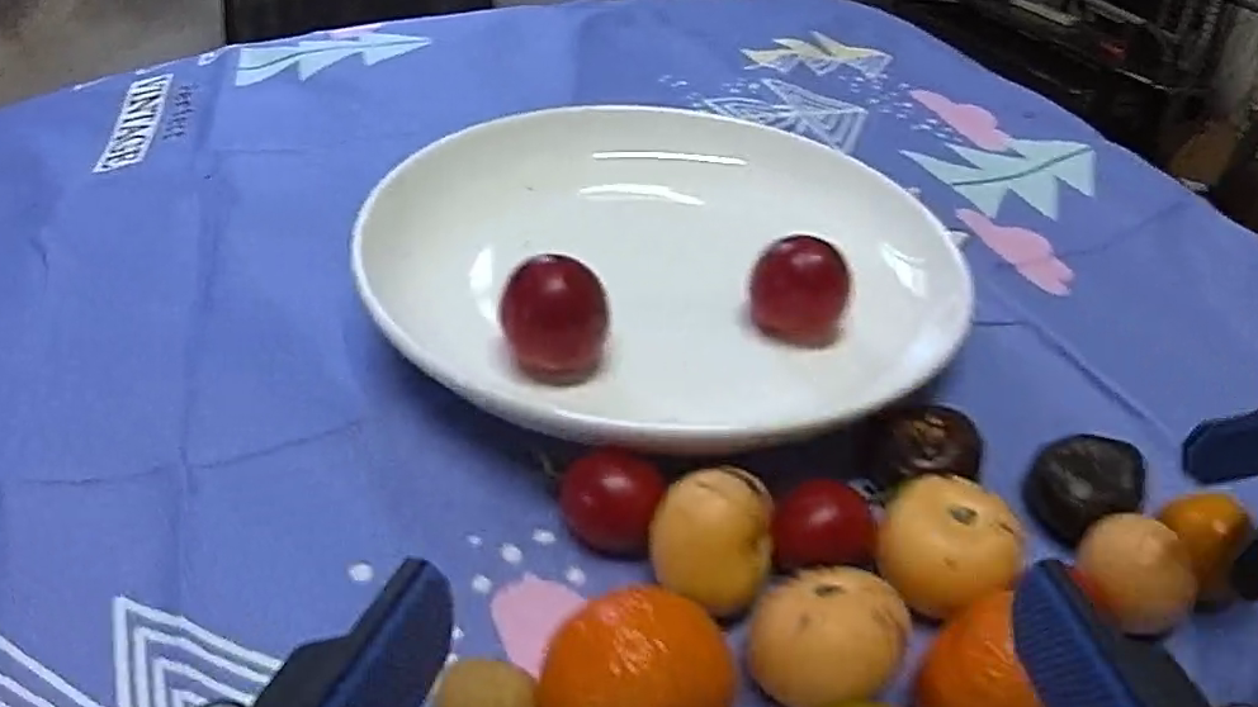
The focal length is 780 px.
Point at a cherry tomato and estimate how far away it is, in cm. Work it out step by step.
Location: (613, 493)
Edges: (591, 549), (624, 451)
Size in pixels = sqrt((624 - 591)**2 + (549 - 451)**2) = 103 px
Real size ~ 3.0 cm
Depth = focal length * real size / size in pixels = 780 * 3.0 / 103 = 22.7 cm
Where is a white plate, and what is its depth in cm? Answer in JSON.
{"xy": [668, 200], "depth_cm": 39.0}
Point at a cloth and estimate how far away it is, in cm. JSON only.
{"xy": [91, 430], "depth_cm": 21.4}
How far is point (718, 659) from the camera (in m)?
0.168
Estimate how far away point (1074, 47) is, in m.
1.243
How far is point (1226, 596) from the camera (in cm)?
22.1
